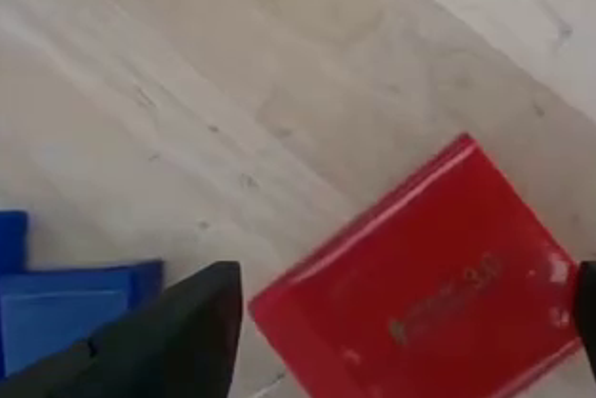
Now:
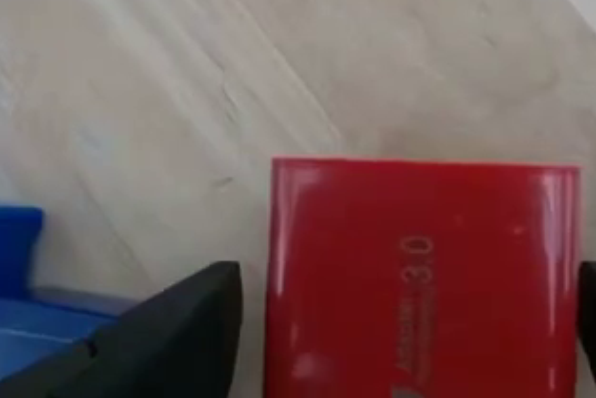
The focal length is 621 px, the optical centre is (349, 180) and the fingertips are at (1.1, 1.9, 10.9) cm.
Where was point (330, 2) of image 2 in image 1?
[202, 3]
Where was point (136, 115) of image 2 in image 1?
[78, 123]
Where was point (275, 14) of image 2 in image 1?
[163, 22]
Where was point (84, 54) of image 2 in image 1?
[31, 86]
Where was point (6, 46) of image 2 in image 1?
out of view
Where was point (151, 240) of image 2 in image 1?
[111, 214]
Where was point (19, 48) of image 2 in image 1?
out of view
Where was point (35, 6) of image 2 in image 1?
out of view
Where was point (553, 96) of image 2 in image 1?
[381, 30]
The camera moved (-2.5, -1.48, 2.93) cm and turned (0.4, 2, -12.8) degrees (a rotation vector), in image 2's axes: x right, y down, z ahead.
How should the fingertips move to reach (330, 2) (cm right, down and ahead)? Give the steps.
In image 1: (202, 3)
Lens distortion: small
Corrected for the turn = (202, 3) rotated by (-0.4, -2, 12.8) degrees = (222, -24)
Disparity in x = 222 - 330 = -108 px
Pixels from centre = 222 - 349 = -127 px
Depth = (focal length · move right - pixels from centre · move ahead) / disparity = (621 · (-2.5) - (-127) · 2.93) / (-108) = (-1552.5 - (-372.11)) / (-108) = -1180.39 / (-108) = 10.9 cm
Right of the camera = (x - centre x) · depth / focal length = (330 - 349) · 10.9 / 621 = -0.3 cm
Down from the camera = (y - centre y) · depth / focal length = (2 - 180) · 10.9 / 621 = -3.1 cm
From the fingertips = (right, down, depth) - fingertips = (-0.3, -3.1, 10.9) - (1.1, 1.9, 10.9) = (-1.4, -5.0, 0.0) cm
Would the fingertips close on that exact spot? no
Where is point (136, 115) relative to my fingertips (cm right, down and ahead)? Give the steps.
In image 1: (78, 123)
Lens distortion: small
Corrected for the turn = (78, 123) rotated by (-0.4, -2, 12.8) degrees = (72, 65)
Disparity in x = 72 - 136 = -64 px
Pixels from centre = 72 - 349 = -277 px
Depth = (focal length · move right - pixels from centre · move ahead) / disparity = (621 · (-2.5) - (-277) · 2.93) / (-64) = (-1552.5 - (-811.61)) / (-64) = -740.89 / (-64) = 11.6 cm
Right of the camera = (x - centre x) · depth / focal length = (136 - 349) · 11.6 / 621 = -4.0 cm
Down from the camera = (y - centre y) · depth / focal length = (115 - 180) · 11.6 / 621 = -1.2 cm
From the fingertips = (right, down, depth) - fingertips = (-4.0, -1.2, 11.6) - (1.1, 1.9, 10.9) = (-5.1, -3.1, 0.7) cm
Would the fingertips close on that exact spot? no
